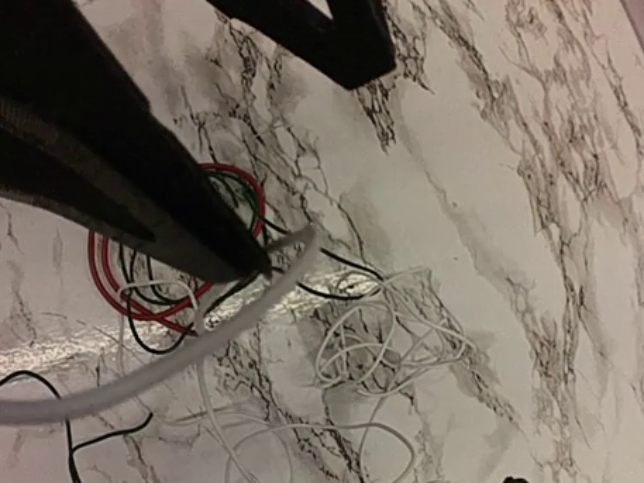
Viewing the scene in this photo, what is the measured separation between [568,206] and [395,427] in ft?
0.662

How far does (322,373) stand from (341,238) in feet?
0.248

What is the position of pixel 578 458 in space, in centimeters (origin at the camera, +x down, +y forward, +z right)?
(15.8, 29.7, 18.8)

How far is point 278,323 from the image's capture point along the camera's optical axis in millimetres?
255

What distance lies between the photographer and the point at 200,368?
0.241m

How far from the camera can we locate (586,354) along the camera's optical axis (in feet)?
1.018

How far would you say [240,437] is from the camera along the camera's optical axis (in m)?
0.240

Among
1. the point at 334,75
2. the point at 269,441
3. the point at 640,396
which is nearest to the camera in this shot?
the point at 334,75

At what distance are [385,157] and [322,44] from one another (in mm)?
193

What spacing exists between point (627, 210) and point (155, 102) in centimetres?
35.8

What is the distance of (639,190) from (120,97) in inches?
16.61

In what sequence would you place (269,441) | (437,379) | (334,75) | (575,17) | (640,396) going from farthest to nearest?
1. (575,17)
2. (640,396)
3. (437,379)
4. (269,441)
5. (334,75)

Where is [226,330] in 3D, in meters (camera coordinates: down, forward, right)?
(0.046, 0.247, -0.050)

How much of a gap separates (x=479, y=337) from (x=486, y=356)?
0.54 inches

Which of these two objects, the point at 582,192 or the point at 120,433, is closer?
the point at 120,433

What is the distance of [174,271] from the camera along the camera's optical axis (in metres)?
0.244

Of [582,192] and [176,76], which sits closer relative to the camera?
[176,76]

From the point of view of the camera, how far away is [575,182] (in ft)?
1.082

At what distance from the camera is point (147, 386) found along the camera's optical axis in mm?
232

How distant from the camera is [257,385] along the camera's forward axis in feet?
0.811

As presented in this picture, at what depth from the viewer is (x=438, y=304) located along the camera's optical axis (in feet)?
0.926

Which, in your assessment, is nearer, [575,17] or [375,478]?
[375,478]

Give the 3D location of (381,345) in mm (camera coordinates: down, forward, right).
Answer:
(59, 269, 33)
